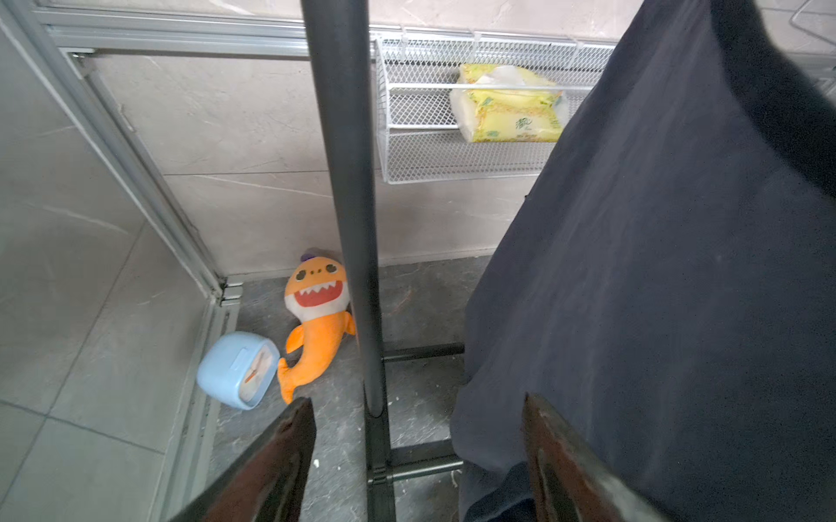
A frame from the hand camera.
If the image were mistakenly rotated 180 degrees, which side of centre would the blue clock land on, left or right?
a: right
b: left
a
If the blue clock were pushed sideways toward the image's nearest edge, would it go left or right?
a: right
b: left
b
